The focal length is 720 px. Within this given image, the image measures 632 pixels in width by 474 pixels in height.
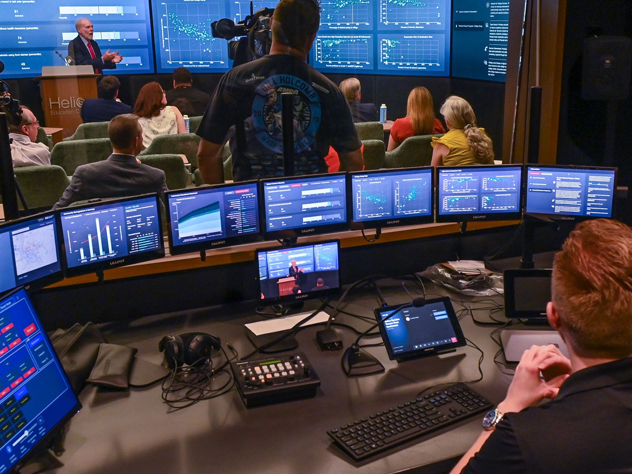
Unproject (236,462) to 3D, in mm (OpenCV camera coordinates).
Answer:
(-211, 599, 1875)

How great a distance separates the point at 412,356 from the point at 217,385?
0.68 metres

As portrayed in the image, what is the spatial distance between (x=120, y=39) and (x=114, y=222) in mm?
5044

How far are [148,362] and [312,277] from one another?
0.68m

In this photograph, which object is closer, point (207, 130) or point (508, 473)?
point (508, 473)

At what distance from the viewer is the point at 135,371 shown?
240cm

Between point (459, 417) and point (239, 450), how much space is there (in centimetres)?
65

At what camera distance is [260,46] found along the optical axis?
5.31 meters

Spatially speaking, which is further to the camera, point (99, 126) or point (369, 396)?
point (99, 126)

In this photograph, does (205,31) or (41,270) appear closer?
(41,270)

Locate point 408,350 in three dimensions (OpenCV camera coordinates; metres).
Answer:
(0.32, 0.39, 2.46)

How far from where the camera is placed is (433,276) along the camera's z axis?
3263mm

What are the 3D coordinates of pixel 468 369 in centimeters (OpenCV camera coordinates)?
(52, 45, 241)

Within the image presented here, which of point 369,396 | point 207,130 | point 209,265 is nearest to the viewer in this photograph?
point 369,396

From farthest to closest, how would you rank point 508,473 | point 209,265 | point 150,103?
point 150,103 > point 209,265 > point 508,473

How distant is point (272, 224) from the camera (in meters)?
2.85

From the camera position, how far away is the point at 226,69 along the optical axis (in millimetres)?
7467

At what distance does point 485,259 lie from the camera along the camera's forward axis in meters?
3.49

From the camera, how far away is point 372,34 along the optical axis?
6.97m

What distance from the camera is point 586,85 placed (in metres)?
3.40

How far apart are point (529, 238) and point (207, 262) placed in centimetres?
143

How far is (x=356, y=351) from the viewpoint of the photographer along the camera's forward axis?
2.45 metres

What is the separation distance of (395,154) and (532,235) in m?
1.73
